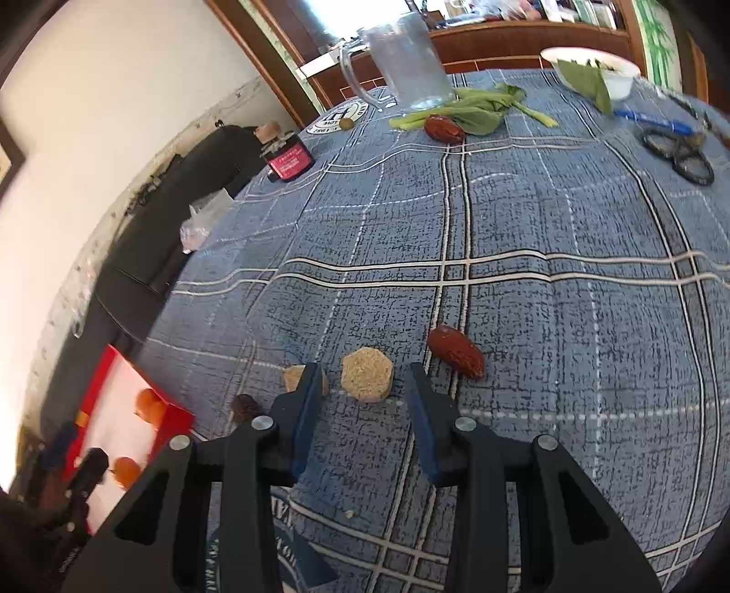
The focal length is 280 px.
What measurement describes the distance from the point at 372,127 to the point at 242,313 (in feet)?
1.016

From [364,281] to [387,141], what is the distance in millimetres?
212

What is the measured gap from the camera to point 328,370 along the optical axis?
16.0cm

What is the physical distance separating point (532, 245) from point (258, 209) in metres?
0.326

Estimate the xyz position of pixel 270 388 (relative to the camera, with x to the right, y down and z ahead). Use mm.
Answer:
(-59, 57, 170)

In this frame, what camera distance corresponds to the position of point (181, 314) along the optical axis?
290 millimetres

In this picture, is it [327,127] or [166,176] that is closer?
[327,127]

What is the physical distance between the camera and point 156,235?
2.810 feet

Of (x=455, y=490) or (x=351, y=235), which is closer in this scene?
(x=455, y=490)

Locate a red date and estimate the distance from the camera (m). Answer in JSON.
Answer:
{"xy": [456, 351], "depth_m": 0.121}

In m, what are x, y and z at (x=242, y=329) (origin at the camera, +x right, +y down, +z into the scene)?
(-0.098, 0.023, 0.217)

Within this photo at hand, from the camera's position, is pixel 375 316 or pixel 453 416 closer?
pixel 453 416

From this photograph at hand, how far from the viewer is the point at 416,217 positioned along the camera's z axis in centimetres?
19.9

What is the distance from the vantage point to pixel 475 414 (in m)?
0.110

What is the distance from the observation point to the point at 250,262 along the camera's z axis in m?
0.270

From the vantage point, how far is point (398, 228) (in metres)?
0.200

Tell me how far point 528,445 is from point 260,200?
0.394 m

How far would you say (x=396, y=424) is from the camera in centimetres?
12.4
